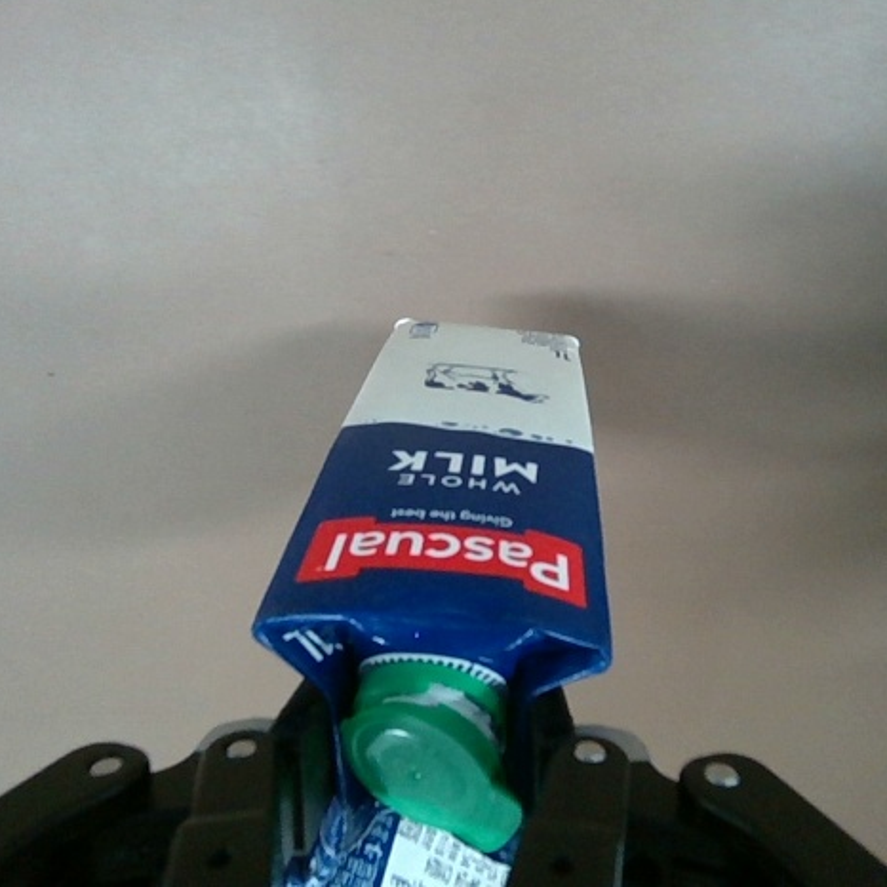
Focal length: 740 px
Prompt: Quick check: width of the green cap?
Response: Just about 1.1 inches.

